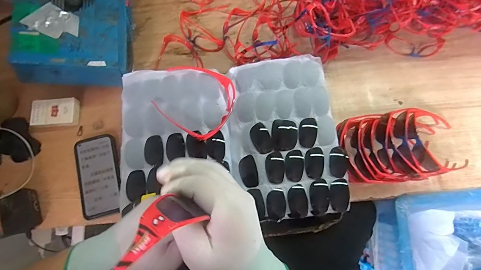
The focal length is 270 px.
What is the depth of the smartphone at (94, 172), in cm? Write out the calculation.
Edges: (93, 136), (104, 216)
True size across the line of sight ≈ 16.4 cm
Apparent size = √((104 − 93)² + (216 − 136)²) = 81 px
Depth = focal length × true size / apparent size = 270 × 16.4 / 81 = 54.7 cm
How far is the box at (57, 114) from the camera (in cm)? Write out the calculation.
Edges: (30, 114), (80, 111)
True size across the line of sight ≈ 10.7 cm
Apparent size = √((80 − 30)² + (114 − 111)²) = 50 px
Depth = focal length × true size / apparent size = 270 × 10.7 / 50 = 57.8 cm
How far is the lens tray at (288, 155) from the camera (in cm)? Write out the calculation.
Edges: (273, 59), (299, 233)
True size across the line of sight ≈ 32.2 cm
Apparent size = √((299 − 273)² + (233 − 59)²) = 176 px
Depth = focal length × true size / apparent size = 270 × 32.2 / 176 = 49.4 cm
